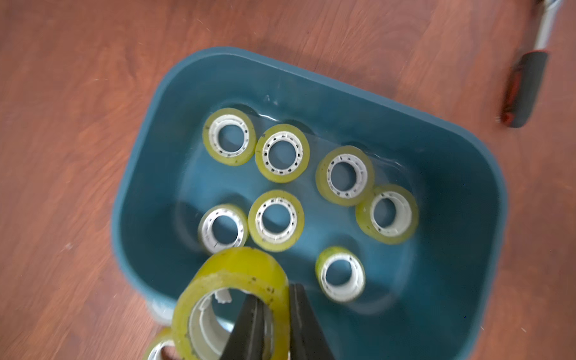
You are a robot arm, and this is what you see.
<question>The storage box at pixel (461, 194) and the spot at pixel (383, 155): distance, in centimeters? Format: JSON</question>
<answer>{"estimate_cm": 6.5}</answer>
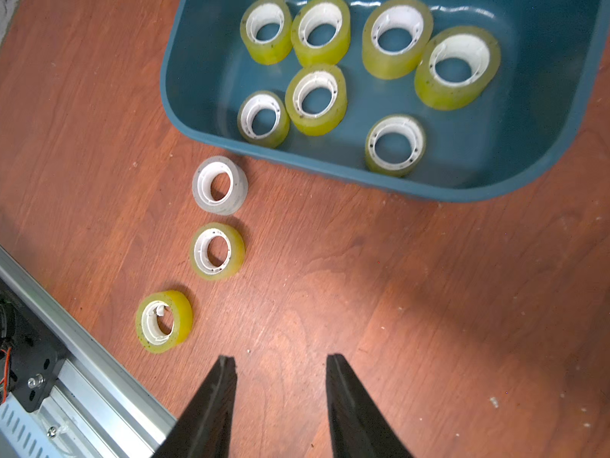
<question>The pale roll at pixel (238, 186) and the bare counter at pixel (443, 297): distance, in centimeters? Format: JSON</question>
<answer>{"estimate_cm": 17.5}</answer>
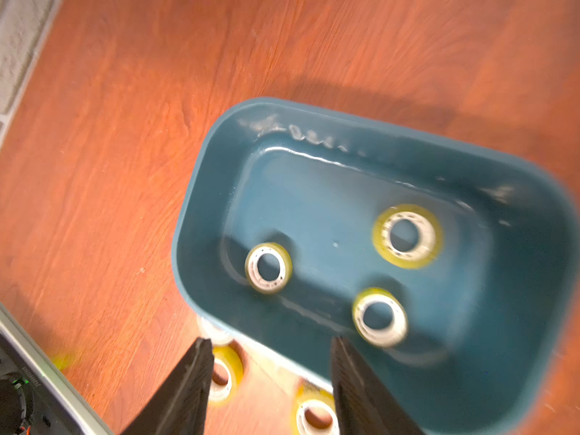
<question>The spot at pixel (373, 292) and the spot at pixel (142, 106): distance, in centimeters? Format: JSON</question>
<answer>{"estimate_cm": 31.8}</answer>
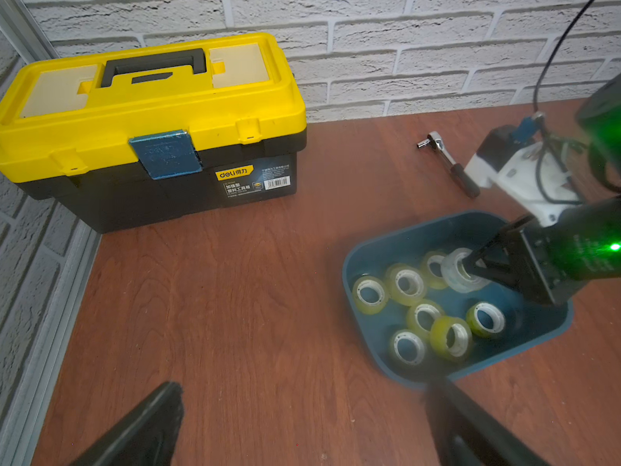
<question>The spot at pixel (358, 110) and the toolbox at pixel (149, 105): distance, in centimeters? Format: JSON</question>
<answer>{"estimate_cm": 42.9}</answer>
